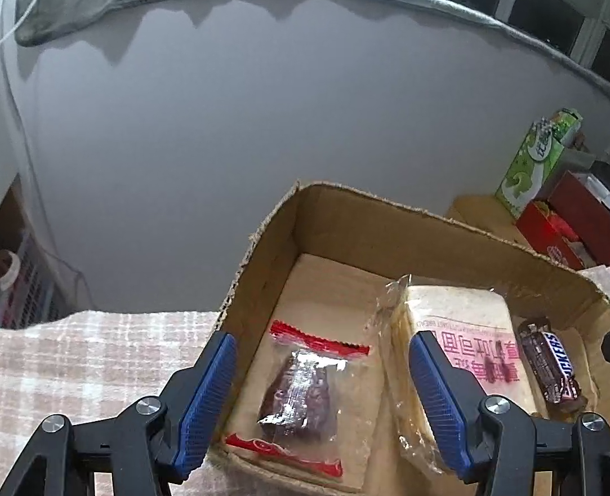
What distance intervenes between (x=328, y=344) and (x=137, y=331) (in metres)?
0.121

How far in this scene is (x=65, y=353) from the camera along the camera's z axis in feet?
0.567

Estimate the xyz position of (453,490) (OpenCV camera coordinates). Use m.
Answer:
(0.082, 0.139, 0.149)

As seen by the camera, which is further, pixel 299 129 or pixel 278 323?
pixel 299 129

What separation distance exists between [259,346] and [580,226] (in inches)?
32.09

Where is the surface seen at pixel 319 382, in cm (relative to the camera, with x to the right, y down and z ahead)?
(0.6, 6.4, 15.6)

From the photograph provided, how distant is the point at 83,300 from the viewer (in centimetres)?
74.0

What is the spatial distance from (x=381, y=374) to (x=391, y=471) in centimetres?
6.1

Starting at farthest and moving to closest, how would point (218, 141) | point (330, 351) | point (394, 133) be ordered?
1. point (394, 133)
2. point (218, 141)
3. point (330, 351)

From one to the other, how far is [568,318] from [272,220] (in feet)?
0.835

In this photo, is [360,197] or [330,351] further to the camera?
[360,197]

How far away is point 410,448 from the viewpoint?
0.157 meters

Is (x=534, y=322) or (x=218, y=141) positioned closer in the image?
(x=534, y=322)

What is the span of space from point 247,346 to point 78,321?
0.121 meters

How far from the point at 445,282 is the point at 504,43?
601 millimetres

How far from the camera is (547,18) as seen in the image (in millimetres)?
1140

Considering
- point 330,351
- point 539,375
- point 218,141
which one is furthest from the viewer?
point 218,141

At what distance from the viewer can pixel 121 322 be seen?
0.202 metres

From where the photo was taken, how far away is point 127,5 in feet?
1.133

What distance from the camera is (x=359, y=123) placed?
1.961 ft

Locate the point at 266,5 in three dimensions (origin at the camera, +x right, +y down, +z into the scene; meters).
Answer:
(-0.061, -0.349, 0.412)

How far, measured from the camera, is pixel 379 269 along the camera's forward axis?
0.250 m

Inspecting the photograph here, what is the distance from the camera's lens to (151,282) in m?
0.763
